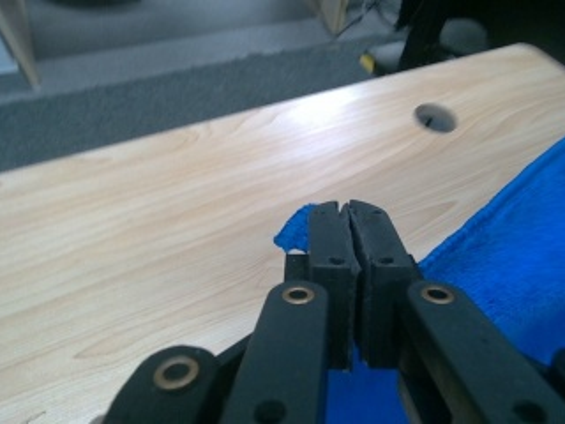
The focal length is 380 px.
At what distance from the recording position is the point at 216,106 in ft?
4.208

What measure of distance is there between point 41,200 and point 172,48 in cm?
130.8

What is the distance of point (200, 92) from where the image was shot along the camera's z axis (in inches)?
52.06

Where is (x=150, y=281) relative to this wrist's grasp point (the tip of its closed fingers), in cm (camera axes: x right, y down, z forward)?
(-11.2, 4.4, 17.5)

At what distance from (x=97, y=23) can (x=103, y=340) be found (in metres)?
1.619

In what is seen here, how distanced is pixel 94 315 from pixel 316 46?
1496mm

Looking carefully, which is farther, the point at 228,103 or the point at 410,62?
the point at 410,62

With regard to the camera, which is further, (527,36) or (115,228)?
(527,36)

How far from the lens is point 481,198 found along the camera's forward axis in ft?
1.163

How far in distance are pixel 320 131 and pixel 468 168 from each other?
0.155m

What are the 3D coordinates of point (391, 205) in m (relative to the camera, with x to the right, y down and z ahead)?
(0.099, -0.006, 0.343)

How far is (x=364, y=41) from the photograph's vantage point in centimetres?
159.4

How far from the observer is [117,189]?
33.5 cm

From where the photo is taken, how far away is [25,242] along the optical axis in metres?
0.301

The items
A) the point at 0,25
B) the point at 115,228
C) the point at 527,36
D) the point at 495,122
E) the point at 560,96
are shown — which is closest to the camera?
the point at 115,228

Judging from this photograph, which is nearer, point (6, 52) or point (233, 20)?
point (6, 52)

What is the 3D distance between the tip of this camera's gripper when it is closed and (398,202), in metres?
0.251

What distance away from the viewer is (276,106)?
41.3cm

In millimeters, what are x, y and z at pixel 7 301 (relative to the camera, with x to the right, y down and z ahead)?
(-189, 62, 274)

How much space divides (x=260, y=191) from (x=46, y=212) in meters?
0.173

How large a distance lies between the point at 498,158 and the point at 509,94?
126mm

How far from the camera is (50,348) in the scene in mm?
257

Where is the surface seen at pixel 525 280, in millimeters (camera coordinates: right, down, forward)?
(98, 28, 149)

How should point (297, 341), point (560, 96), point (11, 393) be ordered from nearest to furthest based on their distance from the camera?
point (297, 341) → point (11, 393) → point (560, 96)

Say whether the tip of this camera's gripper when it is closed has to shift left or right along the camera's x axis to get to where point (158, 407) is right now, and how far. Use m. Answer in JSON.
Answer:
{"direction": "left", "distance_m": 0.033}

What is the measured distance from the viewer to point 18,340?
0.259 meters

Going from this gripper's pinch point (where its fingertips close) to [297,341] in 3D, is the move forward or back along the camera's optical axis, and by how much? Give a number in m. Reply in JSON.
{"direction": "back", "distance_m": 0.052}
